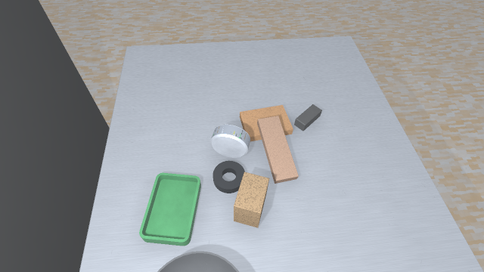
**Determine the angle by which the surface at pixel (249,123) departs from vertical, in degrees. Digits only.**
90

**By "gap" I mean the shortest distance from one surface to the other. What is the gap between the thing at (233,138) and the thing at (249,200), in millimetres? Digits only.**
70

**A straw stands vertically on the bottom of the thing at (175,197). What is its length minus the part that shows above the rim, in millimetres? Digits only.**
19

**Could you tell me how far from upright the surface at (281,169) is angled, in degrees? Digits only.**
81

